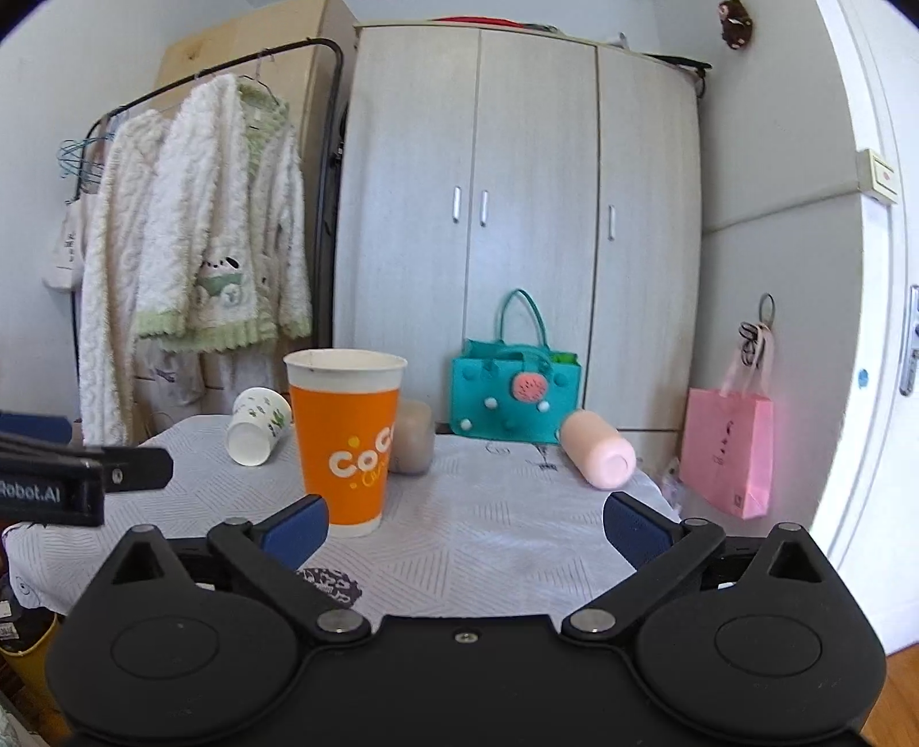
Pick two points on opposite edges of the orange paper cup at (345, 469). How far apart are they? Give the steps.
Real size ≈ 14.8 cm
Edge pixels: (345, 349), (345, 536)
Size in pixels = 536 - 349 = 187 px
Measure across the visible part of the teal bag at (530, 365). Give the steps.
Real size ≈ 29.0 cm
Edge pixels: (452, 361), (580, 368)
Size in pixels = √((580 - 452)² + (368 - 361)²) = 128 px
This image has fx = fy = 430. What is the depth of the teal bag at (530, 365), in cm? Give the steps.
Depth = focal length × real size / size in pixels = 430 × 29.0 / 128 = 97.4 cm
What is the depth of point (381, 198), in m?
1.030
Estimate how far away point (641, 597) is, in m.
0.061
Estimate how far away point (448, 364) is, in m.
1.146
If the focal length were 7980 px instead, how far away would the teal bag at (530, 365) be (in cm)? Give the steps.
Depth = focal length × real size / size in pixels = 7980 × 29.0 / 128 = 1808.0 cm
